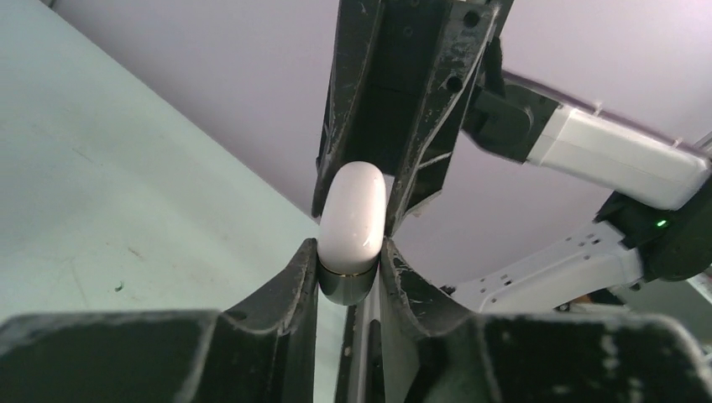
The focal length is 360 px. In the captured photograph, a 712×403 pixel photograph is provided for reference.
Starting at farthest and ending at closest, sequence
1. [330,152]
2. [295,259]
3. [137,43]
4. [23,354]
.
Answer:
[137,43]
[330,152]
[295,259]
[23,354]

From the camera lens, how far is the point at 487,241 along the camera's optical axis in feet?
2.463

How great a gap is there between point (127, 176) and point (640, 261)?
1.889 ft

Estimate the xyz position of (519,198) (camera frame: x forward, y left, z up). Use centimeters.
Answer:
(71.1, -31.8, 0.7)

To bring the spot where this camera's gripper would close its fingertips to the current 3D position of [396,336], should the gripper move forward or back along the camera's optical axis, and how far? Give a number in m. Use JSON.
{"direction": "back", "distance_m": 0.066}

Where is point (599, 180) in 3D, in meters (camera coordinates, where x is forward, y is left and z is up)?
(0.326, -0.220, 0.020)

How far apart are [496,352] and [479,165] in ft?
2.285

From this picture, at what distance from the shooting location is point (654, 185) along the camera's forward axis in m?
0.331

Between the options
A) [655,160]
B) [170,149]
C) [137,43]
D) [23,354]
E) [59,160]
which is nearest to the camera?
[23,354]

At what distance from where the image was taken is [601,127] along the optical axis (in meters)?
0.302

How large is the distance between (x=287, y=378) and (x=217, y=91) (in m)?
0.684

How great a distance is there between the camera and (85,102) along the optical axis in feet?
1.546

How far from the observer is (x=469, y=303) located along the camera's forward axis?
1.352ft

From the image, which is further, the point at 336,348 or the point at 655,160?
the point at 336,348

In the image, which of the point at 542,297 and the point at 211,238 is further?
the point at 211,238

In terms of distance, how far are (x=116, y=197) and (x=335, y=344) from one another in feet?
1.039

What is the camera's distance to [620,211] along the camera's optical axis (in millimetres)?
387

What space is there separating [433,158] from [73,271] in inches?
12.61

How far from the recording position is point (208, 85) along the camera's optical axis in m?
0.653

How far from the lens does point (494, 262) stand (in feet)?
2.519

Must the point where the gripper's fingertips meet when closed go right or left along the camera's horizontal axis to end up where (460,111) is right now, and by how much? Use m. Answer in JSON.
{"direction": "right", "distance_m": 0.052}

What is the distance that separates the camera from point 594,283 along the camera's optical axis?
381 mm

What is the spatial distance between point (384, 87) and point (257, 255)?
1.190ft

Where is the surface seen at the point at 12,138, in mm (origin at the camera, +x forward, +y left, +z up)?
(357, 346, 63)

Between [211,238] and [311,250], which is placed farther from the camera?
[211,238]

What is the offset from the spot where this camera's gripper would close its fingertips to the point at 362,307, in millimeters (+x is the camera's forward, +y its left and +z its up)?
(448, -9, -157)

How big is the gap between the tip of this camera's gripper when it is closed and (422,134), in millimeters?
59
